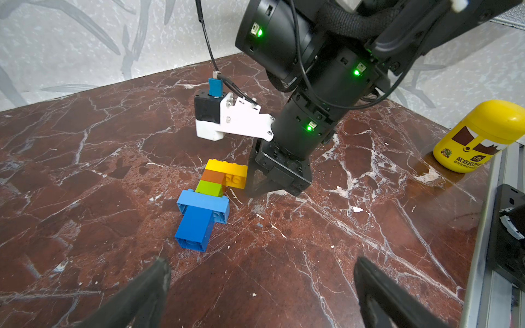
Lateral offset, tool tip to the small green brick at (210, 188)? Left: 7.0 cm
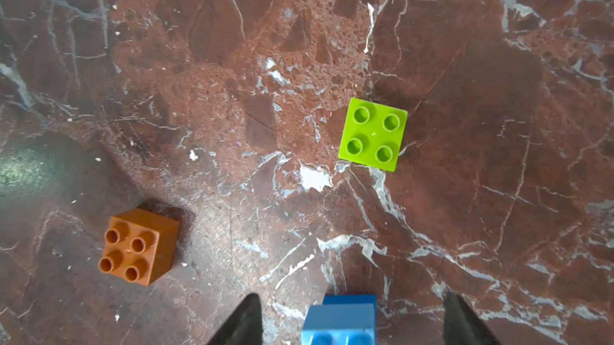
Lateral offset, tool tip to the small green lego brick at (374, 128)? Right: 1.1 cm
